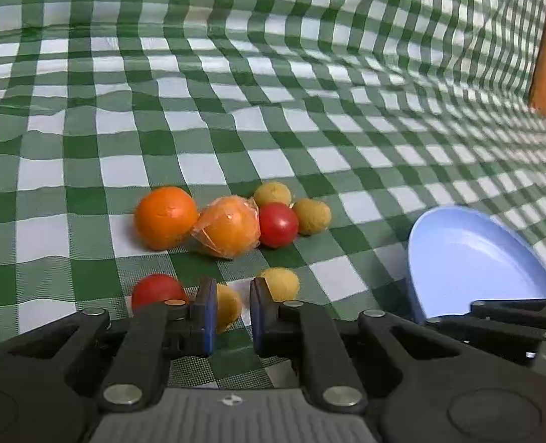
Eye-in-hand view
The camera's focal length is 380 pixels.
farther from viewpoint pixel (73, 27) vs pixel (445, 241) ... pixel (73, 27)
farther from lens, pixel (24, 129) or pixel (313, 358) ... pixel (24, 129)
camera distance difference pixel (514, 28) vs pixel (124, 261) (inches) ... 21.2
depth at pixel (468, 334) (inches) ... 5.7
